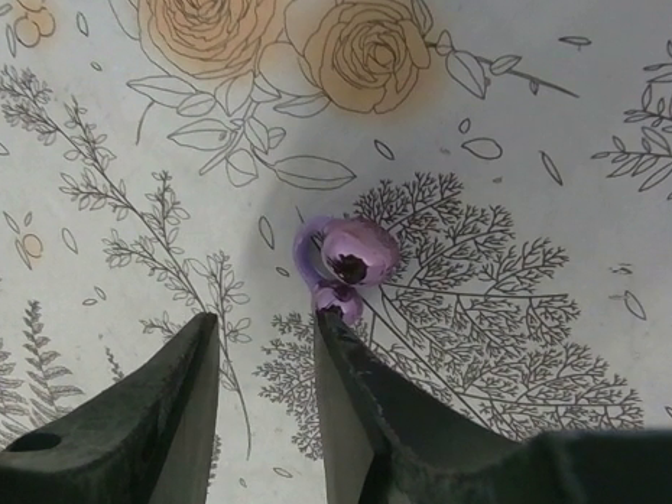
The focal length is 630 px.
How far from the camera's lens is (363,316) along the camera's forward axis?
6.47 inches

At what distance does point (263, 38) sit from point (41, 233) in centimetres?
9.1

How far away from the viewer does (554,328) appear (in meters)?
0.15

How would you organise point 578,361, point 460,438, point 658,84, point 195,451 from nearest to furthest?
point 460,438
point 195,451
point 658,84
point 578,361

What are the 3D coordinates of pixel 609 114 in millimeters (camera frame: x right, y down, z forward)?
(57, -29, 137)

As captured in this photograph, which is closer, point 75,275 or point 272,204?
point 272,204

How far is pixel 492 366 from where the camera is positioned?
0.16 metres

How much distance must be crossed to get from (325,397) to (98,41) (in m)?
0.11

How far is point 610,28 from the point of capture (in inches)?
5.17

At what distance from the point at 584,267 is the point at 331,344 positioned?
0.07m

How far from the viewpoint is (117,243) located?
175 mm

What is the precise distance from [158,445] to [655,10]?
123mm

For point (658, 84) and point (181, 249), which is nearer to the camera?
point (658, 84)

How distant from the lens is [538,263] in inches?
5.90

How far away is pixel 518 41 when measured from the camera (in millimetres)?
136

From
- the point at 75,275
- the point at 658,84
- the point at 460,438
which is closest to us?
the point at 460,438

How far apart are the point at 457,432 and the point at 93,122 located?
13.1 cm

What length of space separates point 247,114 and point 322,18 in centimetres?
2.9

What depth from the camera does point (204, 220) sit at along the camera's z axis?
6.52 inches

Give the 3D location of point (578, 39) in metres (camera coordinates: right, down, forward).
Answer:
(0.049, -0.044, 0.133)

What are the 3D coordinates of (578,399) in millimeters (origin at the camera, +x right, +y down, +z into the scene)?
(58, 36, 159)

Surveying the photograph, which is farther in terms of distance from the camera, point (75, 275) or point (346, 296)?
point (75, 275)

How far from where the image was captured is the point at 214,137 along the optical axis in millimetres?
158
